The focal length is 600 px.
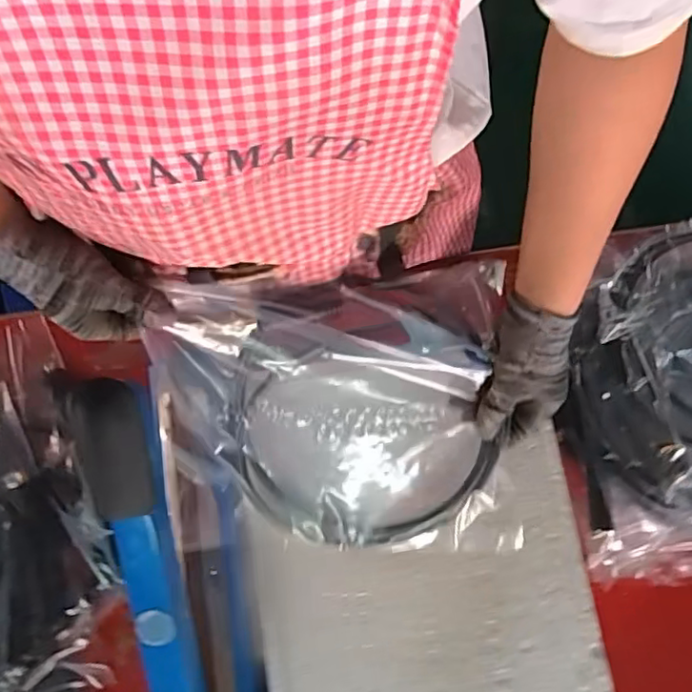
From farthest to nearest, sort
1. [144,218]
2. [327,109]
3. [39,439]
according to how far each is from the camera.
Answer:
1. [39,439]
2. [144,218]
3. [327,109]

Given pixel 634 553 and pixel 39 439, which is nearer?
pixel 634 553

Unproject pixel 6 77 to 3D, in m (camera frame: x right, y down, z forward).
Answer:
(-0.135, -0.108, 0.250)

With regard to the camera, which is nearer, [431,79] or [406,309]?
[431,79]

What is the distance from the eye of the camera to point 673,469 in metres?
0.52

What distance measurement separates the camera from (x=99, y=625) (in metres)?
0.58

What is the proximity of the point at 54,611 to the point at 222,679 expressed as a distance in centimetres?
17.8

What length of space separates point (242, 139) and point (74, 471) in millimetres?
426

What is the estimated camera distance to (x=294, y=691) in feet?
1.68

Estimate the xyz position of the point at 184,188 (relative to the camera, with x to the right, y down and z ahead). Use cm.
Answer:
(-8.0, -7.9, 30.5)

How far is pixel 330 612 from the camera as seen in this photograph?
52.2 cm

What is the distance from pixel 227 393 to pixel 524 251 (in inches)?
10.37

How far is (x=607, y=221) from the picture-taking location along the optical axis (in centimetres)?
39.6

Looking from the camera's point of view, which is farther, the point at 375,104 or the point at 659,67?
the point at 659,67

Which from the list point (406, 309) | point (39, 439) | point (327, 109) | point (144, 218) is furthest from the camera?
point (39, 439)

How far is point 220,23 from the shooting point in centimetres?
23.5

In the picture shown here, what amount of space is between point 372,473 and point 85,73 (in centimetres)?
36.6

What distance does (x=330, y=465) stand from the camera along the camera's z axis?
1.691 ft

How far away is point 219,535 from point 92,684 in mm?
194

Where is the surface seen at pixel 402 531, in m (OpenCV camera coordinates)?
(0.049, 0.157, 0.515)

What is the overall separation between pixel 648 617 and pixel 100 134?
606mm

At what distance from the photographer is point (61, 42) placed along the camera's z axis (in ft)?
0.80

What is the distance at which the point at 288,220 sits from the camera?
37.1 cm
